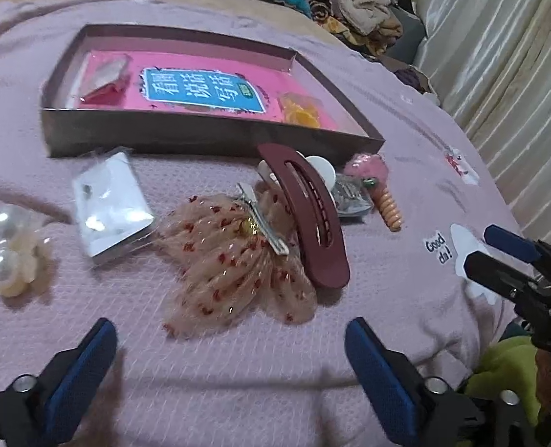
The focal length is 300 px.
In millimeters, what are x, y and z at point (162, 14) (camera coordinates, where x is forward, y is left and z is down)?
(438, 192, -401)

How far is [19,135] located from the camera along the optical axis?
0.161m

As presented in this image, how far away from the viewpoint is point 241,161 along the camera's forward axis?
0.233 meters

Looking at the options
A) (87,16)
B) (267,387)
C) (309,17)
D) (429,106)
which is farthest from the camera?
(309,17)

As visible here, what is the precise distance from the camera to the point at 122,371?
0.109 metres

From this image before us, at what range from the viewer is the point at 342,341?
0.169 m

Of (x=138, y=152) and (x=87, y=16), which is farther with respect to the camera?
(x=87, y=16)

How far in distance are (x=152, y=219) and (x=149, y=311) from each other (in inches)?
1.87

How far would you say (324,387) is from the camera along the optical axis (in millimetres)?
147

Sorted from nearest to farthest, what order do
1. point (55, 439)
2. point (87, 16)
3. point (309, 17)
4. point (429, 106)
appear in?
point (55, 439), point (87, 16), point (429, 106), point (309, 17)

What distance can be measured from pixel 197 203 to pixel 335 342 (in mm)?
113

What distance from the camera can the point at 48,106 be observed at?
0.155 m

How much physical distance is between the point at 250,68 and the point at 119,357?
38.8cm

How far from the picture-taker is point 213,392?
12.1 cm

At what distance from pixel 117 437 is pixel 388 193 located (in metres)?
0.279

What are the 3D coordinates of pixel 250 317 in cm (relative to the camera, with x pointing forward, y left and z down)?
(15.4, 1.2, 5.0)

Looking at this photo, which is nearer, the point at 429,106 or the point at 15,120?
the point at 15,120

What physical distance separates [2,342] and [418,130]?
1.989 ft

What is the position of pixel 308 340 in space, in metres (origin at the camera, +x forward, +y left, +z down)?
(0.160, -0.020, 0.065)

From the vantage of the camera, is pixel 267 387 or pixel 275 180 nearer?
pixel 267 387

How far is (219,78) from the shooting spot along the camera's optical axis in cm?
31.3

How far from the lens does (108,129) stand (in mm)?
171

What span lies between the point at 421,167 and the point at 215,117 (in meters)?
0.302
